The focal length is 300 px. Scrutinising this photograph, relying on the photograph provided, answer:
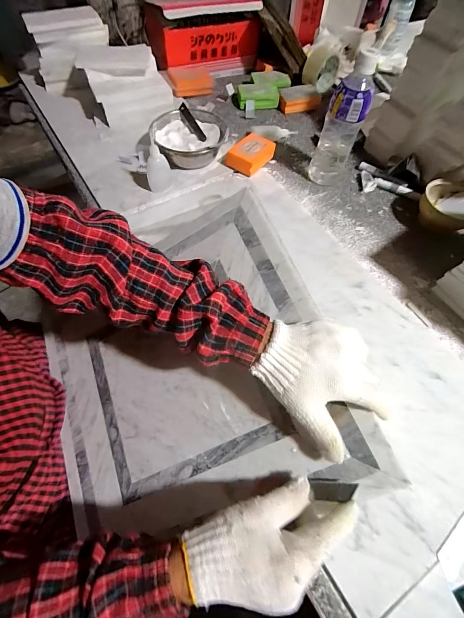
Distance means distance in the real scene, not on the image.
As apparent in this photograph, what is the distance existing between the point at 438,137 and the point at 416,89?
9.1 cm

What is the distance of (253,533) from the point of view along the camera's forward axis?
24.4 cm

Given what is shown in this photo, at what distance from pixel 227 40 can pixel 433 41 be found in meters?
0.485

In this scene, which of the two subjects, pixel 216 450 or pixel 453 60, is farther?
pixel 453 60

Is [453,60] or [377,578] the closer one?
[377,578]

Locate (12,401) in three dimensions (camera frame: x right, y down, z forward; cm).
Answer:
(-23.3, 9.8, 31.6)

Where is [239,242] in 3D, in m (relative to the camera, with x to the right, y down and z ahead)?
(0.011, -0.091, 0.406)

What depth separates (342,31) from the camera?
880 millimetres

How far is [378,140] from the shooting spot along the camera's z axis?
61.1cm

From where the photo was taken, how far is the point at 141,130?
0.666 meters

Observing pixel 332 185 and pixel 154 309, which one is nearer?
pixel 154 309

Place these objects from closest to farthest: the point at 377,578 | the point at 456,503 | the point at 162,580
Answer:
the point at 162,580 < the point at 377,578 < the point at 456,503

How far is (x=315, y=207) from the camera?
1.834 ft

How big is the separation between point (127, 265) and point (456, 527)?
1.419 ft

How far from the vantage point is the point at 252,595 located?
228 millimetres

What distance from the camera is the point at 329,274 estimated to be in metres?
0.470

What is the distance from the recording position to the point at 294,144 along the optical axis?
65.0 centimetres

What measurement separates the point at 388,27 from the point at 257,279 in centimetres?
81.1

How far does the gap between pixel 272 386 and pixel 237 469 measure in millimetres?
116

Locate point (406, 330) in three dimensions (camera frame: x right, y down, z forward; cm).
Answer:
(25.3, 3.1, 43.1)

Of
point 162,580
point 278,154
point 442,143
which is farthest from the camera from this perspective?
point 278,154

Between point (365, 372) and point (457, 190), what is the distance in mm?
438

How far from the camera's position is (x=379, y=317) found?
1.444 ft
